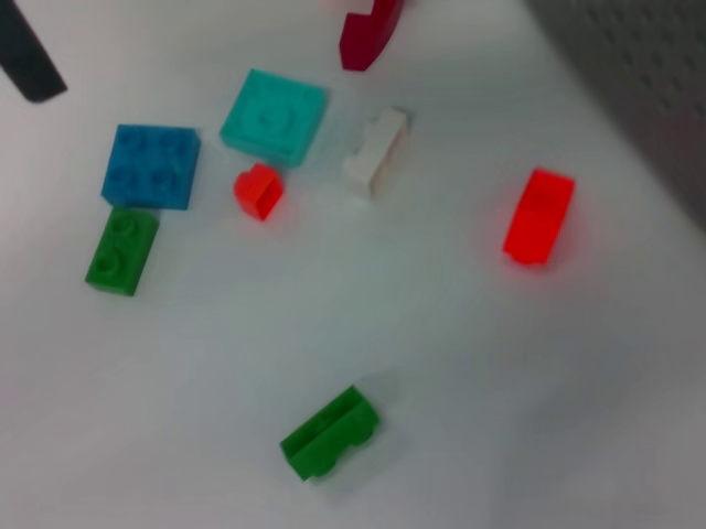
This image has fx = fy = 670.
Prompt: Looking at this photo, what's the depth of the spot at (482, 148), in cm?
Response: 26.3 cm

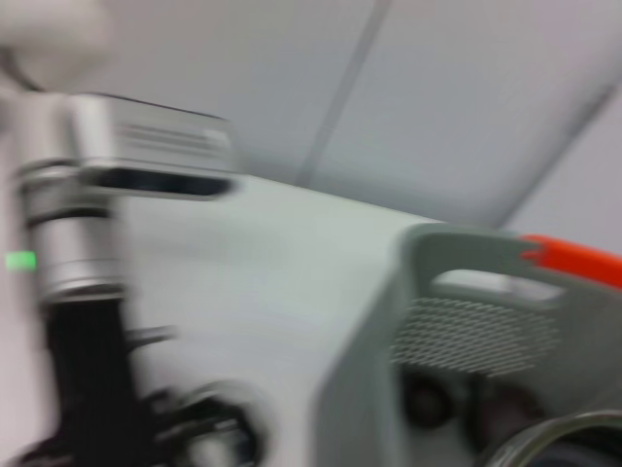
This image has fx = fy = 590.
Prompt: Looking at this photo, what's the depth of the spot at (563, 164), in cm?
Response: 71.5 cm

